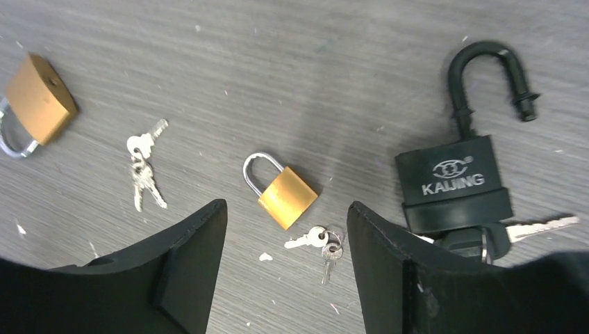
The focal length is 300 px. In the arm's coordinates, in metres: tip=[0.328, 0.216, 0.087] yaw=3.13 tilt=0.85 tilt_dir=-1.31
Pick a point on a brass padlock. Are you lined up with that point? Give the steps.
Brass padlock: at (289, 196)
Going straight down, the gripper lands at: (312, 190)
Offset right in the image: about -0.016 m
Offset up in the image: about -0.005 m
Image right, in the arm's axes = (cos(yaw), sin(yaw)) = (cos(3.13), sin(3.13)) = (-1.000, 0.012)
Image up, in the arm's axes = (-sin(yaw), cos(yaw)) = (-0.012, -1.000)
Move = offset right * image right + offset up * image up = -0.016 * (-1.000, 0.012) + (-0.005) * (-0.012, -1.000) = (0.016, 0.005) m
Goal = tip + move = (0.328, 0.216) + (0.016, 0.005) = (0.344, 0.221) m
Distance to move = sqrt(0.016^2 + 0.005^2) = 0.017 m
Lined up (within 0.02 m)? 0.017 < 0.02, so yes
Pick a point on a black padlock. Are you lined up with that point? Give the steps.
Black padlock: at (455, 191)
Going straight down, the gripper lands at: (312, 190)
Offset right in the image: about 0.086 m
Offset up in the image: about 0.004 m
Image right, in the arm's axes = (cos(yaw), sin(yaw)) = (cos(3.13), sin(3.13)) = (-1.000, 0.012)
Image up, in the arm's axes = (-sin(yaw), cos(yaw)) = (-0.012, -1.000)
Move = offset right * image right + offset up * image up = 0.086 * (-1.000, 0.012) + 0.004 * (-0.012, -1.000) = (-0.086, -0.003) m
Goal = tip + move = (0.328, 0.216) + (-0.086, -0.003) = (0.242, 0.213) m
Distance to move = sqrt((-0.086)^2 + (-0.003)^2) = 0.086 m
Lined up (within 0.02 m)? 0.086 >= 0.02, so no
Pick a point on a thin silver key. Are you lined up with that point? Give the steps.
Thin silver key: at (139, 142)
Going straight down, the gripper lands at: (312, 190)
Offset right in the image: about -0.151 m
Offset up in the image: about 0.034 m
Image right, in the arm's axes = (cos(yaw), sin(yaw)) = (cos(3.13), sin(3.13)) = (-1.000, 0.012)
Image up, in the arm's axes = (-sin(yaw), cos(yaw)) = (-0.012, -1.000)
Move = offset right * image right + offset up * image up = -0.151 * (-1.000, 0.012) + 0.034 * (-0.012, -1.000) = (0.151, -0.036) m
Goal = tip + move = (0.328, 0.216) + (0.151, -0.036) = (0.479, 0.180) m
Distance to move = sqrt(0.151^2 + (-0.036)^2) = 0.155 m
Lined up (within 0.02 m)? 0.155 >= 0.02, so no
